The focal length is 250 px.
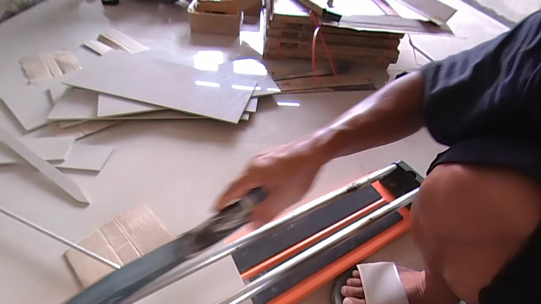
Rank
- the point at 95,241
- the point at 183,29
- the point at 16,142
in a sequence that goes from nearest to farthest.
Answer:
the point at 95,241, the point at 16,142, the point at 183,29

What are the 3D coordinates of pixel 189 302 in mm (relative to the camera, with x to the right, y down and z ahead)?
(-143, 267, 444)

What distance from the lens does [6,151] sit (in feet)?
2.147

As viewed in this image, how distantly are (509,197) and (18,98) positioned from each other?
121.6 cm

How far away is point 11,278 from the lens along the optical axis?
484mm

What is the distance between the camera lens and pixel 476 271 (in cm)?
26.7

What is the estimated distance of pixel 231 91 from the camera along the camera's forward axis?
0.878 metres

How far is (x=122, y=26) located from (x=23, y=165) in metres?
1.024

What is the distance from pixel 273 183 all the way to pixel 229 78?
0.761 m

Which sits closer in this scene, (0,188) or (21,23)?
(0,188)

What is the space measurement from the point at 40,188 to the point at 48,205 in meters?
0.068

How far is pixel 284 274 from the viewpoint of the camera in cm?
44.4

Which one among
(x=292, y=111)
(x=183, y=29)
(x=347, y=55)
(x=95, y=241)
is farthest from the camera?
(x=183, y=29)

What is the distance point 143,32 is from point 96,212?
115.5cm

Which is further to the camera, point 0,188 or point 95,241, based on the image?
point 0,188

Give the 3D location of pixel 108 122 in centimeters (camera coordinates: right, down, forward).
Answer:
(-50.4, -9.2, 78.1)

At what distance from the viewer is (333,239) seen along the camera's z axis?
0.487 meters

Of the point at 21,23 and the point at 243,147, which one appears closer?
the point at 243,147

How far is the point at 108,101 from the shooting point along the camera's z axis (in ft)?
2.630

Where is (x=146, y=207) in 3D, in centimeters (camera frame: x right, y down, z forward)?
(-29.2, 13.0, 59.0)

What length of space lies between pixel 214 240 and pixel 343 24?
1.028 metres

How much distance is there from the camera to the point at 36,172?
2.068 ft

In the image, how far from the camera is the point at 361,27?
1.045 metres
